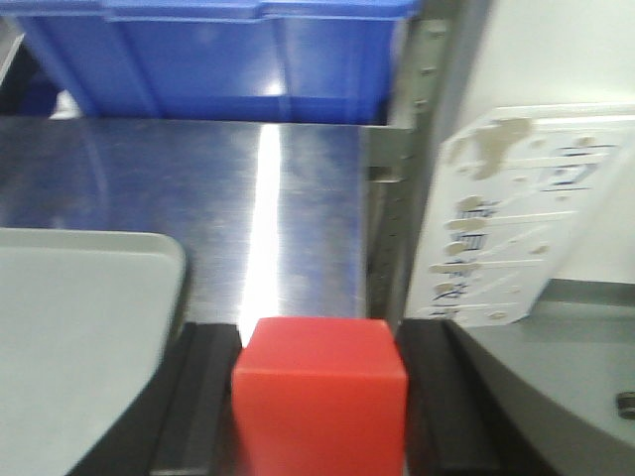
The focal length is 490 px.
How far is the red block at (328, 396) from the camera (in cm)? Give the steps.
Real size ≈ 3.2 cm
Opposite edges: (232, 396), (405, 396)
Size in the image = 405 - 232 = 173 px
Depth = focal length * real size / size in the image = 490 * 3.2 / 173 = 9.1 cm
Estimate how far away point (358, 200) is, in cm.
42.8
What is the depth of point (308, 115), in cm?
49.5
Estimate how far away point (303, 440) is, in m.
0.09
